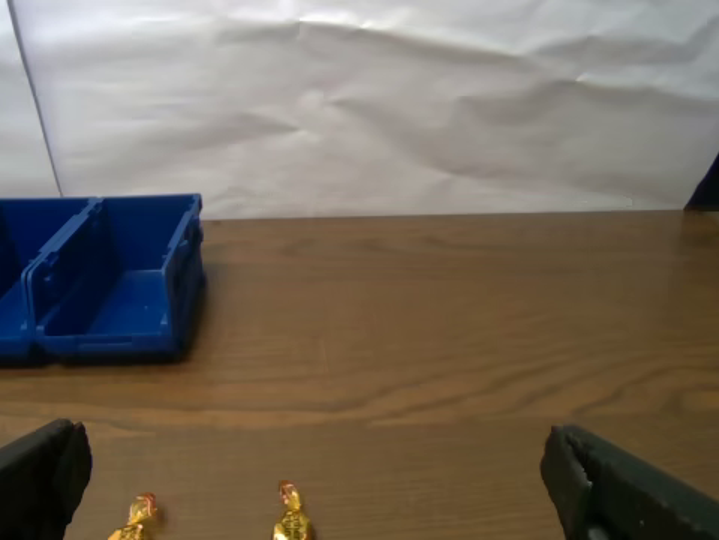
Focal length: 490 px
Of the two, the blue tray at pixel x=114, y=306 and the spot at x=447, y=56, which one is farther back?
The spot at x=447, y=56.

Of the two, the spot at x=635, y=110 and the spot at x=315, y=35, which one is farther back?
The spot at x=635, y=110.

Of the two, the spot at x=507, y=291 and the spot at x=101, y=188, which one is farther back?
The spot at x=101, y=188.

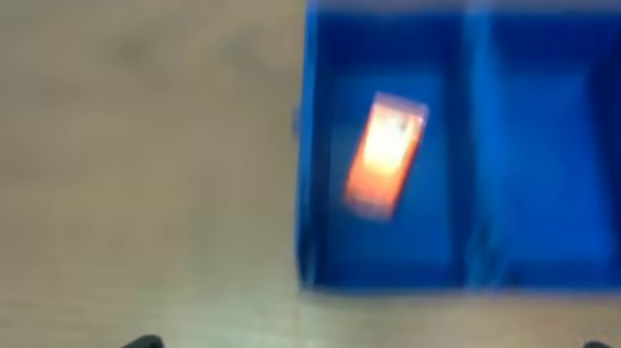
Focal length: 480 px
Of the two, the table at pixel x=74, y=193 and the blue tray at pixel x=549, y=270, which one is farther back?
The table.

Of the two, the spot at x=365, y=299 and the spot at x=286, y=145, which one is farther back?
The spot at x=286, y=145.

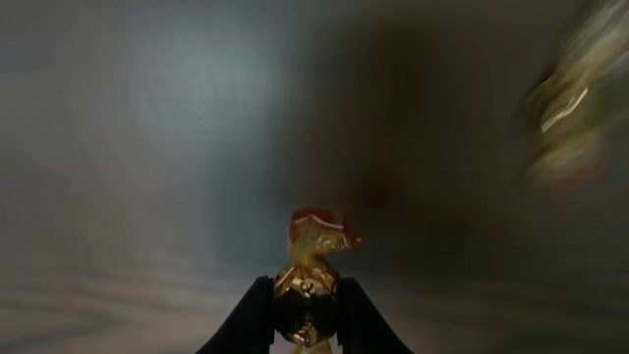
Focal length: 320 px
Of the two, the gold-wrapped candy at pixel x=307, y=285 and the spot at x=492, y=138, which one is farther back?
The spot at x=492, y=138.

